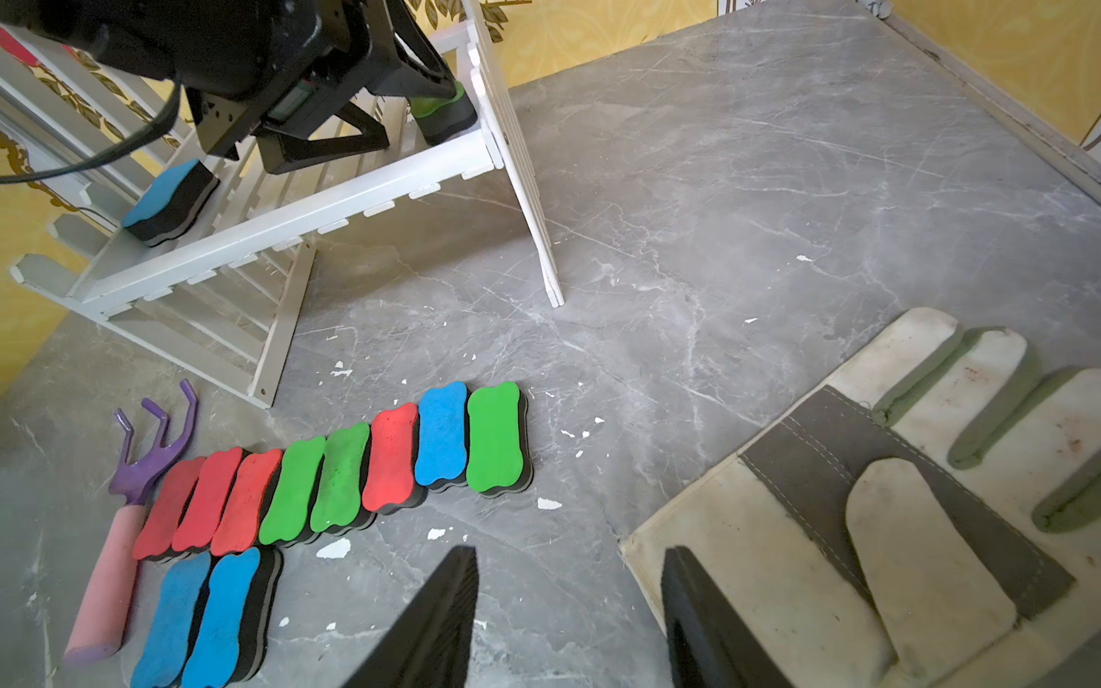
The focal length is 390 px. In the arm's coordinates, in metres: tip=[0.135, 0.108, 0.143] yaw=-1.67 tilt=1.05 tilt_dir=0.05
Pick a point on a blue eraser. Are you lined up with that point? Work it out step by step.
Blue eraser: pixel (441, 452)
Spot straight below the gripper: (626, 594)
Offset right in the image ≈ -0.116 m
Offset up in the image ≈ 0.075 m
Image right, in the arm's axes = (cos(yaw), sin(yaw)) = (cos(-1.67), sin(-1.67)) = (-0.099, -0.995)
Image up, in the arm's axes = (-sin(yaw), cos(yaw)) = (0.995, -0.099)
Move = offset right × image right + offset up × image up = -0.116 × (-0.099, -0.995) + 0.075 × (0.995, -0.099) = (0.086, 0.108) m
Target = tip + move = (0.135, 0.108) + (0.086, 0.108) = (0.221, 0.216) m
Length of the move = √(0.086² + 0.108²) = 0.138 m
Lined up (within 0.02 m)? 0.138 ≥ 0.02, so no
